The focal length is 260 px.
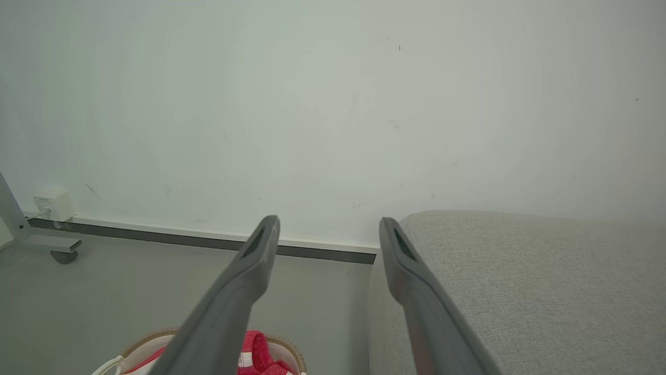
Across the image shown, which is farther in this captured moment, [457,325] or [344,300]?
[344,300]

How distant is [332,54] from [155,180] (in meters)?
0.62

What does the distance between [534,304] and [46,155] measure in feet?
3.98

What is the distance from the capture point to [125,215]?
82.1 cm

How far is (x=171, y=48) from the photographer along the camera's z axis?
57.0 centimetres

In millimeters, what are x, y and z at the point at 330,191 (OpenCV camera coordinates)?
(-2, -46, 714)

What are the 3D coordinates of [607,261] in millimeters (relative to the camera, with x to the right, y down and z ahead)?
(347, 66, 297)

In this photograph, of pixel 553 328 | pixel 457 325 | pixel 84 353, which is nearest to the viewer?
pixel 457 325

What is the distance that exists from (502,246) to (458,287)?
103mm

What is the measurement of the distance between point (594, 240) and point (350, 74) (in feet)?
1.74

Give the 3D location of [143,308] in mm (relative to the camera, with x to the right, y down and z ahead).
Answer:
(-479, 257, 636)

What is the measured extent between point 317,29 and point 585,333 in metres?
0.64

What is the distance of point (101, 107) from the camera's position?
2.131ft

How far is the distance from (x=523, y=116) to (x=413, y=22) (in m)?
0.33

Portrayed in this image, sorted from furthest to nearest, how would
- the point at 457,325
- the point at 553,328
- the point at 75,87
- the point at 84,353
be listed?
the point at 75,87, the point at 84,353, the point at 553,328, the point at 457,325

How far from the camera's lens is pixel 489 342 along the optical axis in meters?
0.23

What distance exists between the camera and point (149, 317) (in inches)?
24.17

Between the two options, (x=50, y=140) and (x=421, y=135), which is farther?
(x=50, y=140)

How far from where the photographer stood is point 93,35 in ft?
1.86

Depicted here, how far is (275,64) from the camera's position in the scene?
57.0 cm

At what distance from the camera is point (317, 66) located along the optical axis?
565 millimetres

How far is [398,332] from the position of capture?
31.2cm

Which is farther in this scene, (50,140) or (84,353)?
(50,140)
